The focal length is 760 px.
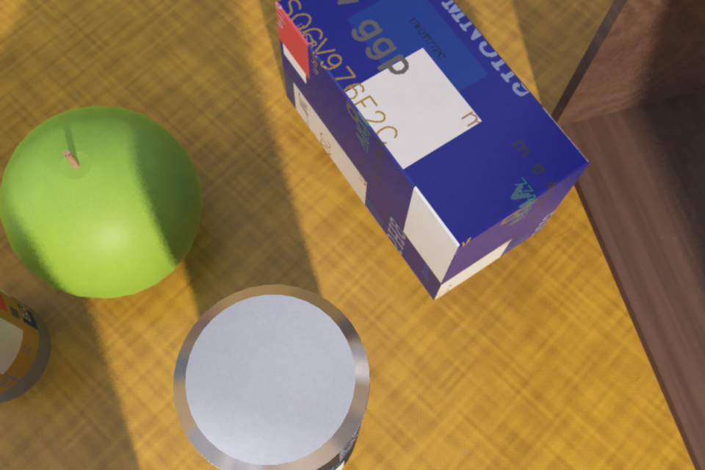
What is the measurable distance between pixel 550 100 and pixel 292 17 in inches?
5.81

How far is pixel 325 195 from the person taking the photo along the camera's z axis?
364 millimetres

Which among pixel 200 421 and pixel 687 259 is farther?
pixel 687 259

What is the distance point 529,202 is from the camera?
0.927ft

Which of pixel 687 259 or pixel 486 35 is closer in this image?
pixel 687 259

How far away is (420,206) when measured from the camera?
0.29 meters

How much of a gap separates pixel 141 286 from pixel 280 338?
0.13 metres

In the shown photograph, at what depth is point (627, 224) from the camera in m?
0.35

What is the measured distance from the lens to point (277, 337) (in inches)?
8.05

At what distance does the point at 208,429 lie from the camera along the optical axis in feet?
0.64

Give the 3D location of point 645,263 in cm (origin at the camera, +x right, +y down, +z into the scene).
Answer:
(13.5, 1.3, 34.9)

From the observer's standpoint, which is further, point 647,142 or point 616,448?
point 647,142

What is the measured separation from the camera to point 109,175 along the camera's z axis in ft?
0.94

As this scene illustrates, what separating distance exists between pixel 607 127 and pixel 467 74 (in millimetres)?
109

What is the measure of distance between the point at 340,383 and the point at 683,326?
20.5 cm

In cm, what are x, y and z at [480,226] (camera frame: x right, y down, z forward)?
(4.7, -0.3, 27.8)

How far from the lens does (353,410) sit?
0.20m
